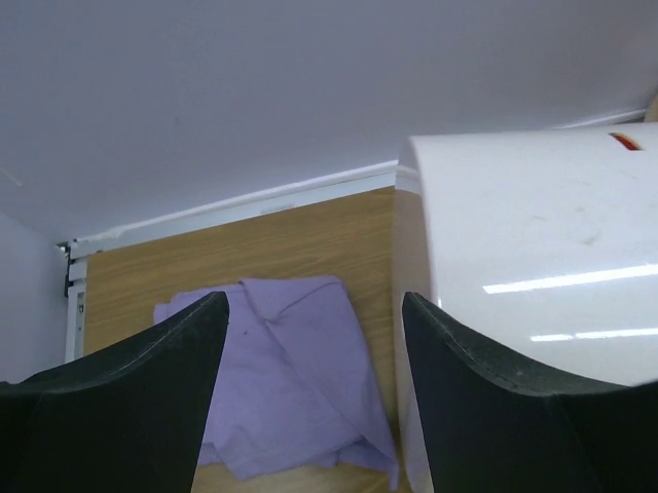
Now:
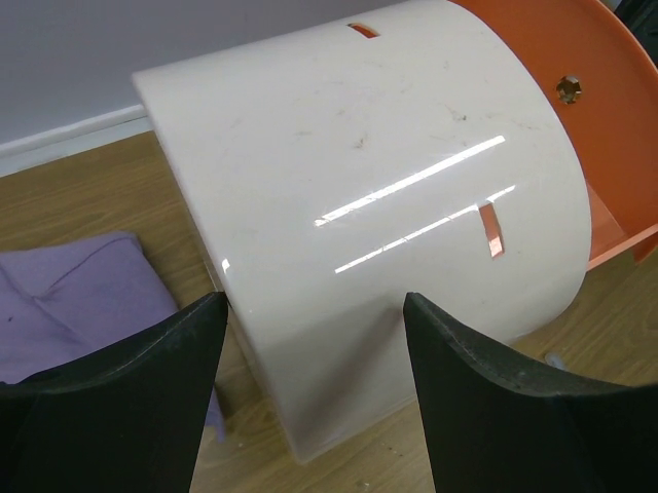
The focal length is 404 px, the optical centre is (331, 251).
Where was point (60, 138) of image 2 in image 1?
[293, 191]
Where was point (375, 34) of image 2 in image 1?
[638, 148]
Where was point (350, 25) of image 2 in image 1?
[612, 134]
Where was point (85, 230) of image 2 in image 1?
[302, 269]
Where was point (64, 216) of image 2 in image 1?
[288, 255]
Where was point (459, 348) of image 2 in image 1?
on the gripper
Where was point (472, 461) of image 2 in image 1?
on the gripper
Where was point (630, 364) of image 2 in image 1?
out of view
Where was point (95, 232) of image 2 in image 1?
[309, 272]
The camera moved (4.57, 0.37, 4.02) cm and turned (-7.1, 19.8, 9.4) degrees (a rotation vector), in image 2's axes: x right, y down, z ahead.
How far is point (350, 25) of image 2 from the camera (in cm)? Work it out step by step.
In image 1: (612, 134)
Lens distortion: small
With the camera's turn undone = (612, 134) rotated by (7.1, -19.8, -9.4) degrees = (425, 70)
Parallax in x = 425 − 350 = 75 px
Pixels from centre = 425 − 331 = 94 px
Depth = (focal length × move right − pixels from centre × move ahead) / parallax = (404 × 4.57 − 94 × 4.02) / 75 = (1846.28 − 377.88) / 75 = 1468.4 / 75 = 19.6 cm
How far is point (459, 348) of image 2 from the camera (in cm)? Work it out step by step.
In image 1: it moves with the camera, so can't triangulate
Depth by eye ≈ 9.2 cm
